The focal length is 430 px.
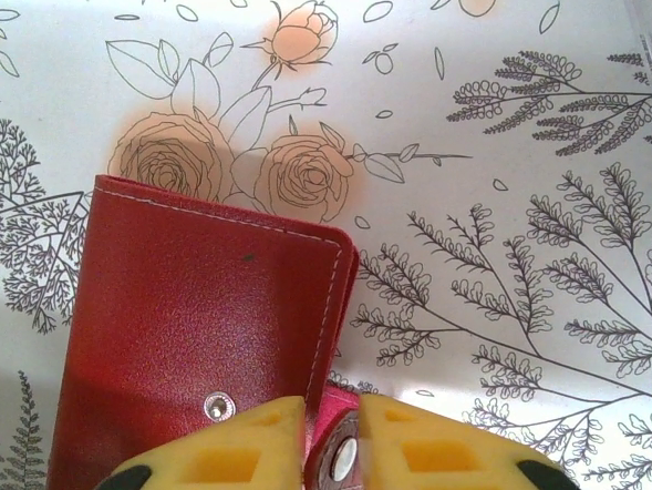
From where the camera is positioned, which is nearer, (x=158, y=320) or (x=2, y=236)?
(x=158, y=320)

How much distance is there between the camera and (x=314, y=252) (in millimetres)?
102

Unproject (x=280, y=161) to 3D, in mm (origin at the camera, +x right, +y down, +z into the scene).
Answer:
(-13, -24, 123)

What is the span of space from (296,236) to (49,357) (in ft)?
0.325

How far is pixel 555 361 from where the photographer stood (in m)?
0.114

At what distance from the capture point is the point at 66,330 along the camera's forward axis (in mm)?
138

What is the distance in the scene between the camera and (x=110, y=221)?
0.363 feet

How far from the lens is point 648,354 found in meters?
0.111

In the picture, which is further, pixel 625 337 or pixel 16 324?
pixel 16 324

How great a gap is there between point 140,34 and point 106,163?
0.039m

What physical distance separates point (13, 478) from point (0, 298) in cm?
6.2

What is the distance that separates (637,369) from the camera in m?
0.111

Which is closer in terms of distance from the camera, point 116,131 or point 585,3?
point 585,3

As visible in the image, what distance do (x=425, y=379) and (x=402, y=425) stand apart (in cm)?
4.8

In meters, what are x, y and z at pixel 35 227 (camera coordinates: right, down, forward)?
(-0.093, -0.005, 0.137)

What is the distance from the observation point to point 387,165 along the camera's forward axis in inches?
4.66

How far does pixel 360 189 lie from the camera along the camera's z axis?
4.72 inches

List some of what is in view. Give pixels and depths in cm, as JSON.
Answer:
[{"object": "card holder", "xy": [200, 316], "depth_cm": 10.8}]
